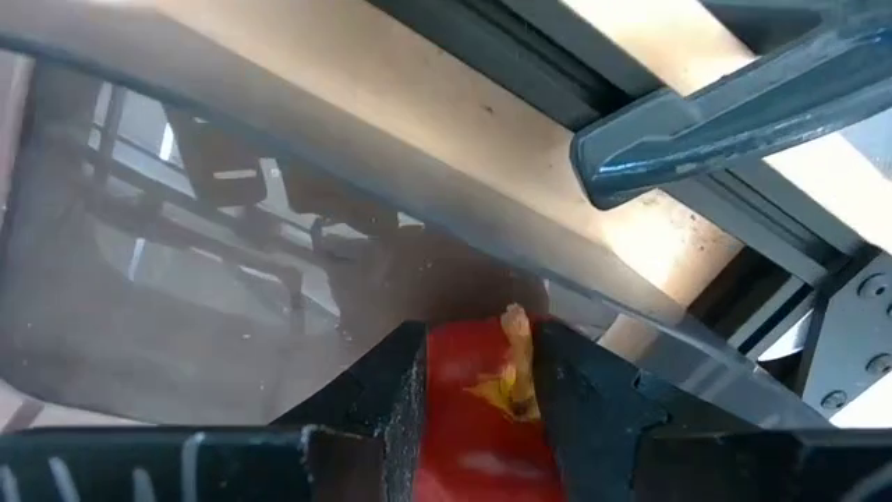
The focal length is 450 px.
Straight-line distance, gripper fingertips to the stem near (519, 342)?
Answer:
0.4 inches
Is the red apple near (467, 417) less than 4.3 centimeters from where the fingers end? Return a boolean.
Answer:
True
